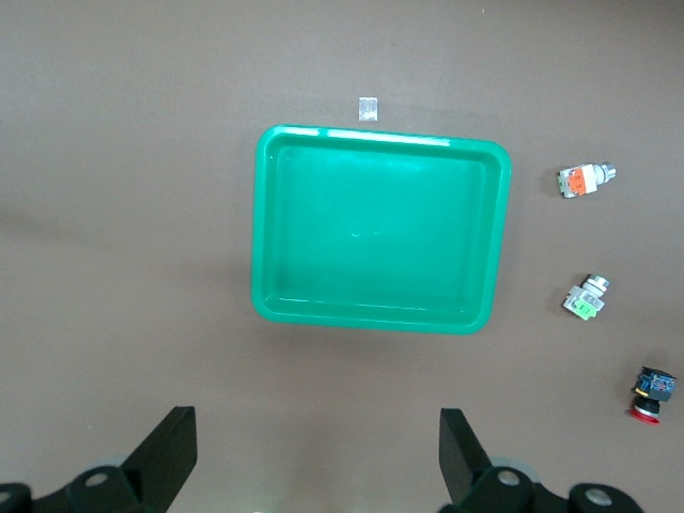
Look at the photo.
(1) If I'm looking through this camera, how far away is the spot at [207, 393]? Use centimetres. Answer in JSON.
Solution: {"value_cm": 63.5}
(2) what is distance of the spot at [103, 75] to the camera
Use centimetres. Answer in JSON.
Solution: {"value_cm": 53.9}
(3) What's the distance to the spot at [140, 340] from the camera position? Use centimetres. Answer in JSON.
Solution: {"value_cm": 61.9}
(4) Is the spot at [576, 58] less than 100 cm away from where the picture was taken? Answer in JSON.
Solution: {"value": true}
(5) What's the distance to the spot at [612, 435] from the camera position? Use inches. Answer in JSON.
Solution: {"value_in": 25.7}
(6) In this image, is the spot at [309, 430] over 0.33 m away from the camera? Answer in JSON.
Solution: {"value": true}
